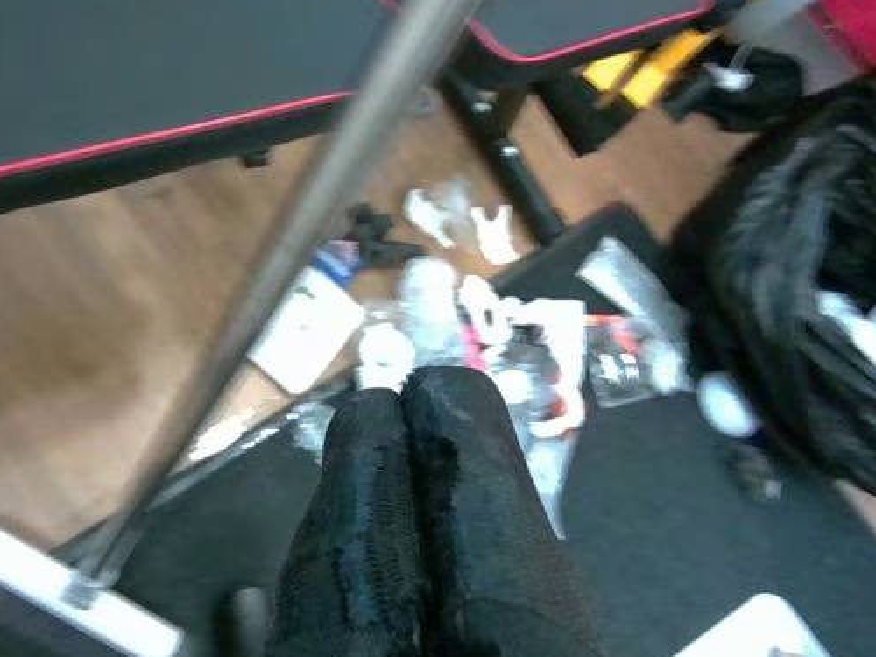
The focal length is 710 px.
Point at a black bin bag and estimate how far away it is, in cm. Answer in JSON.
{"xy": [812, 212], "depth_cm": 88.2}
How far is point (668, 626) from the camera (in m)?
0.830
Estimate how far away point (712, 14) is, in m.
0.608
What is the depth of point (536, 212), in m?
0.990
